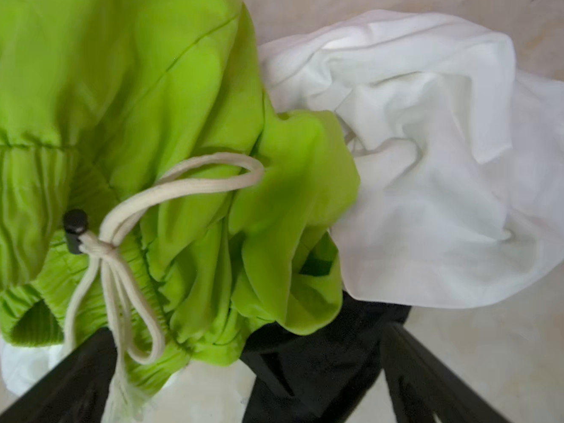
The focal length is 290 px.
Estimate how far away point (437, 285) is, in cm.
18.7
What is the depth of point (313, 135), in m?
0.14
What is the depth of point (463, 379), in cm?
17.6
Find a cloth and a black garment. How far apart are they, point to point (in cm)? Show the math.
Cloth: pixel (474, 140), depth ≈ 17.6 cm
Black garment: pixel (319, 371), depth ≈ 18.0 cm
Difference in the image plane ≈ 16.5 cm
Depth difference = 18.0 − 17.6 = 0.4 cm
Straight-line distance = √(difference in the image plane² + depth difference²) = √(16.5² + 0.4²) = 16.5 cm
